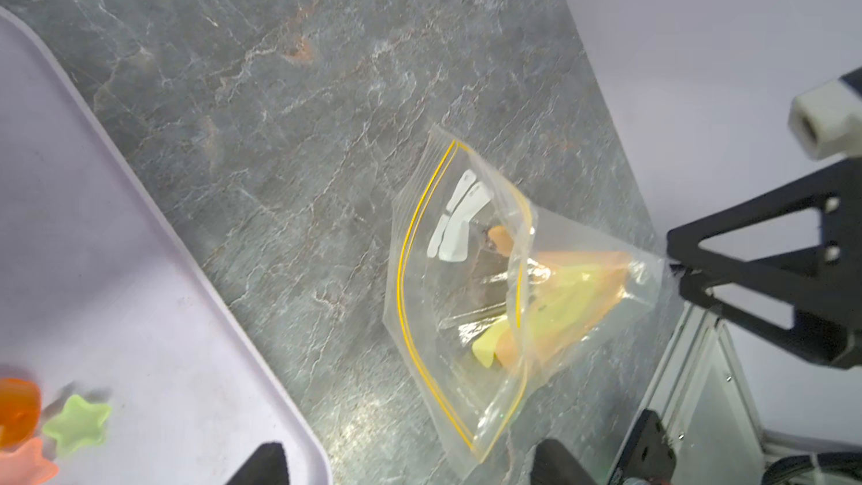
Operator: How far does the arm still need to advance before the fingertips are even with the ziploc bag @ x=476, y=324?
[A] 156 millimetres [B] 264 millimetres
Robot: A
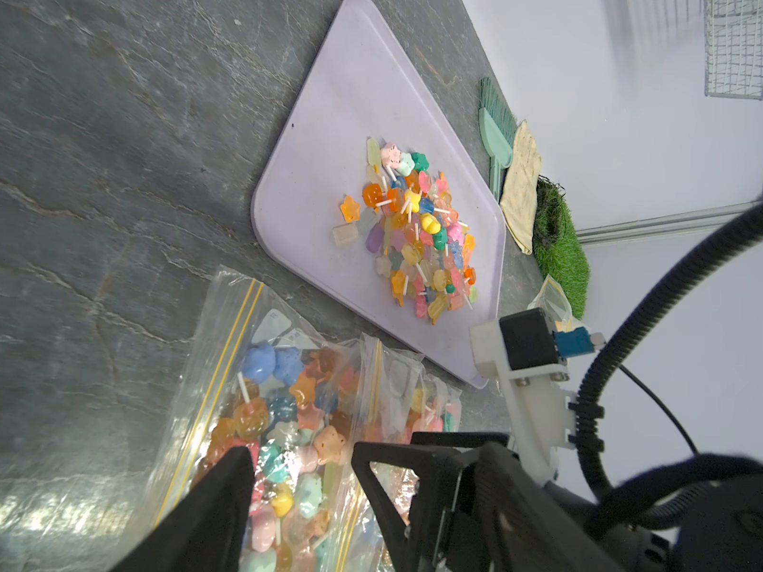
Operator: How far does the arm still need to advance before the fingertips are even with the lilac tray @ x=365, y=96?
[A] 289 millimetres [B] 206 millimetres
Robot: A
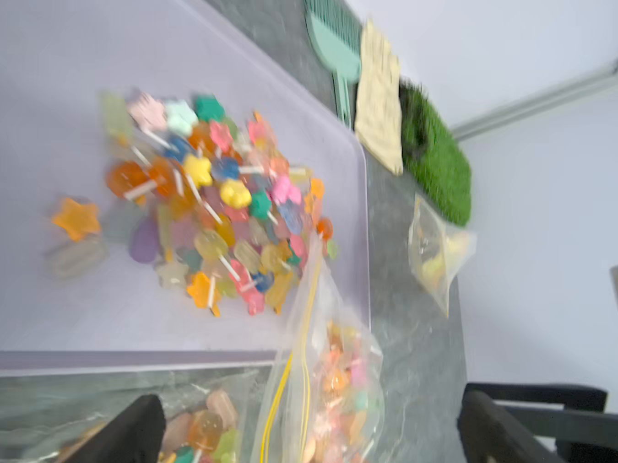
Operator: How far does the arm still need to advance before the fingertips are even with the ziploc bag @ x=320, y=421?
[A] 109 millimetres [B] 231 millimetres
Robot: A
